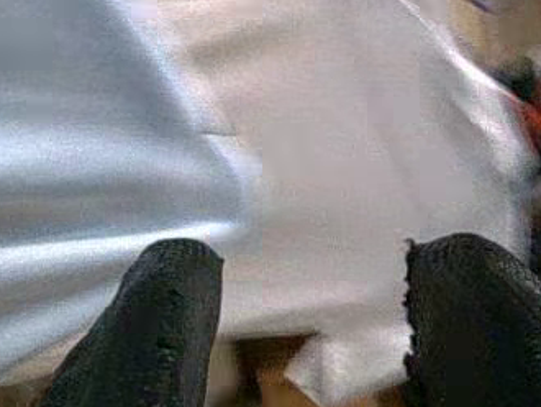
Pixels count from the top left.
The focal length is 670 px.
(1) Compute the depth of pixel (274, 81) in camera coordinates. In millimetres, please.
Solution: Somewhere near 590 millimetres.
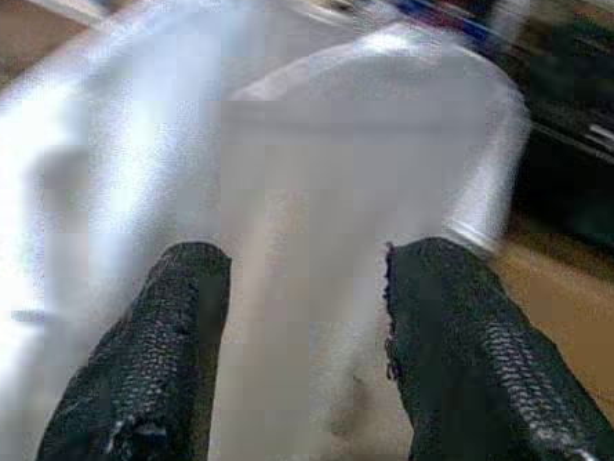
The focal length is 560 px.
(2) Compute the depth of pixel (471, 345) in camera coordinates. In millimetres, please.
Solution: Somewhere near 71 millimetres.
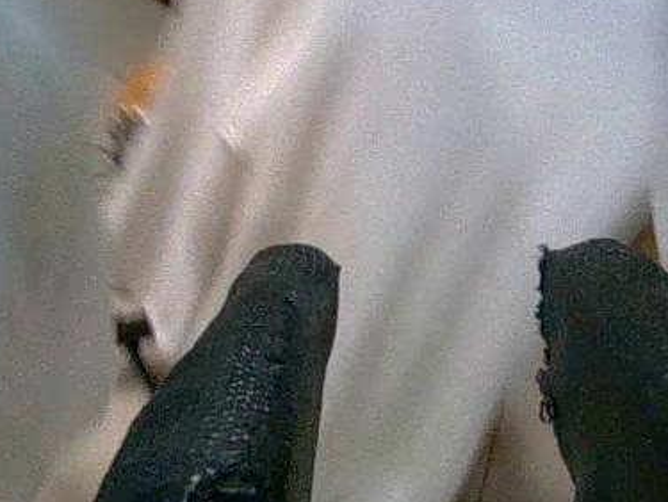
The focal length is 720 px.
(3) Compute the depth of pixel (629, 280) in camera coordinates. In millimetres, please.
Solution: Somewhere near 82 millimetres.
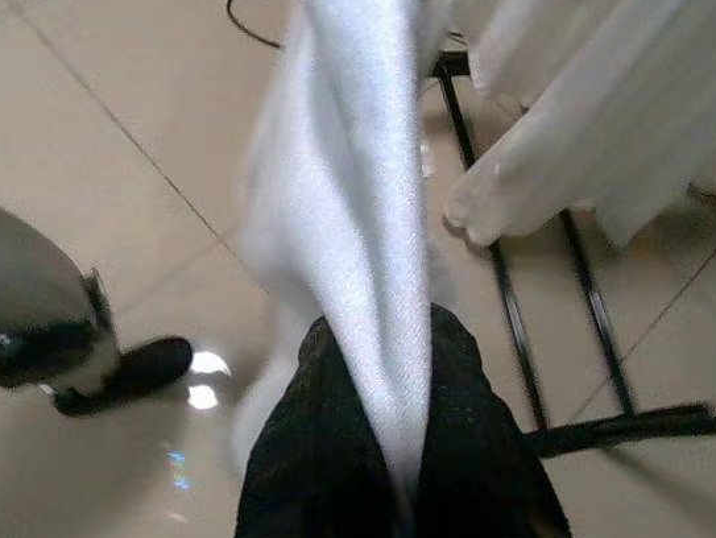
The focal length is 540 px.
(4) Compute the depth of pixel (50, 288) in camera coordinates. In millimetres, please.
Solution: Somewhere near 372 millimetres.
